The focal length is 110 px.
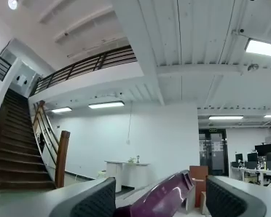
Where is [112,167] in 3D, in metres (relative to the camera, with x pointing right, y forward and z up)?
(-0.588, 2.409, -1.352)

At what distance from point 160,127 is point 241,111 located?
3.107 m

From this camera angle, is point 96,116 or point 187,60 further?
point 96,116

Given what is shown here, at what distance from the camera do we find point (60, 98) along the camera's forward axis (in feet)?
11.187

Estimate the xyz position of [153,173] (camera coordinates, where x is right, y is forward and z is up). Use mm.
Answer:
(397, 2471, -1629)

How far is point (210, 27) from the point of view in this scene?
3.868 feet

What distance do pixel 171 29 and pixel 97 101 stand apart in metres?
3.093

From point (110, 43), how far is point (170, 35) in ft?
16.510

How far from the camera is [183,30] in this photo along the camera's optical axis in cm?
135.6

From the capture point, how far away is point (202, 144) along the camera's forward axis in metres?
4.478

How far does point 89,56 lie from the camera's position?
6475 millimetres

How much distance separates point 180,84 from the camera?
249.2 centimetres

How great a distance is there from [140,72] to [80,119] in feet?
10.332

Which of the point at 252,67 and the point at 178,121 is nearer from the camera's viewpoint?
the point at 252,67

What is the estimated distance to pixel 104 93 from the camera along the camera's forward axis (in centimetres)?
330.9

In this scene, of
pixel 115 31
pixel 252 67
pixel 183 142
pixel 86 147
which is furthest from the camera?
pixel 115 31

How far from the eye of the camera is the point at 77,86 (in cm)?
282.5
